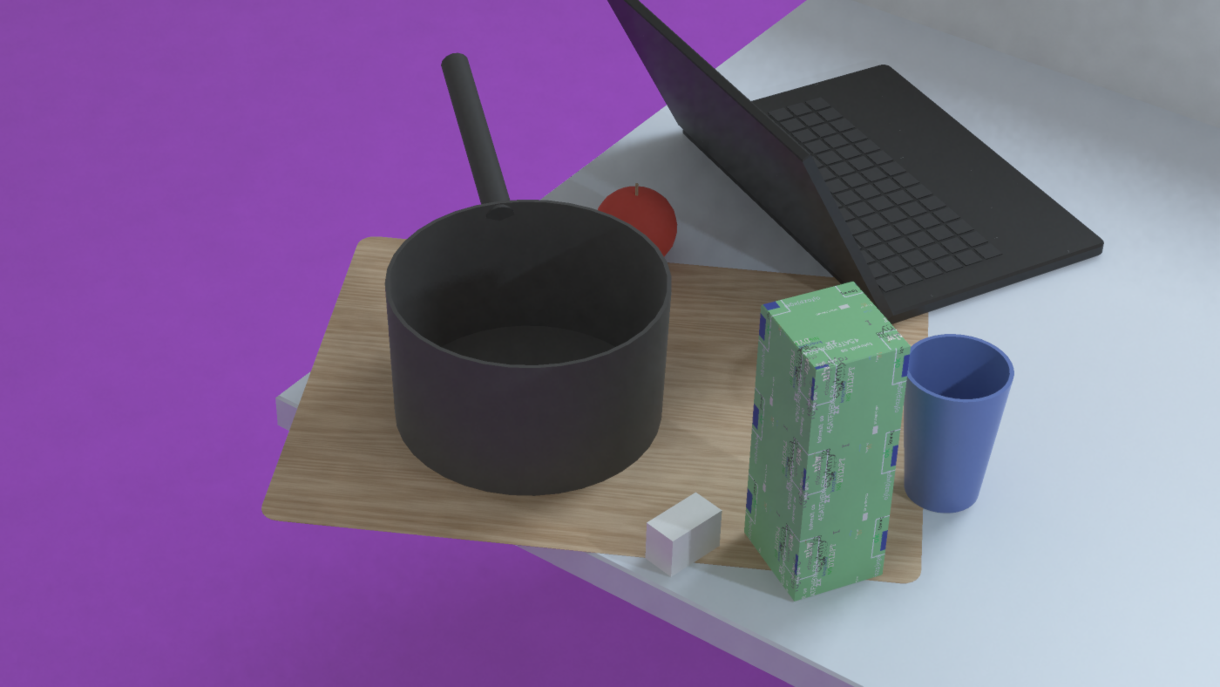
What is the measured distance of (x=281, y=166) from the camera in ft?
10.364

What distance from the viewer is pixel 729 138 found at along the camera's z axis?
1.842m

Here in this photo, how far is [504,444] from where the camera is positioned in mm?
1610

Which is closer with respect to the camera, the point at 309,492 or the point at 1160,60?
the point at 309,492

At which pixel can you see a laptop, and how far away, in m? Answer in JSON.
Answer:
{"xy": [878, 173], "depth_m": 1.949}

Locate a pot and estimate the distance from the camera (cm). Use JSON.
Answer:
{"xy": [525, 314], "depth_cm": 178.2}

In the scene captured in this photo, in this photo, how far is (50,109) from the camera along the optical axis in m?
3.261

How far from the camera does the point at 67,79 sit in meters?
3.324

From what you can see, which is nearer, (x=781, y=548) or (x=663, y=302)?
(x=781, y=548)

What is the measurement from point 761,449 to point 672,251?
35.9cm

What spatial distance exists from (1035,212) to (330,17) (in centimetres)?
178.0

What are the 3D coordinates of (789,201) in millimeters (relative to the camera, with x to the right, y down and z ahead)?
(137, -108, 1803)

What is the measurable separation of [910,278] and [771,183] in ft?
0.431

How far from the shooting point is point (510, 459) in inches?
63.72

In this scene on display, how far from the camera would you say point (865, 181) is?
1.938m

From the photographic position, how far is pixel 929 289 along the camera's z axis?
5.981 ft

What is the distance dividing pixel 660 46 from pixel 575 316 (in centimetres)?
22.7

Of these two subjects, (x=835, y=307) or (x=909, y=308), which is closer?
(x=835, y=307)

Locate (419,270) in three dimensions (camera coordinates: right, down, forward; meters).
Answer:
(-0.138, -0.053, 1.706)
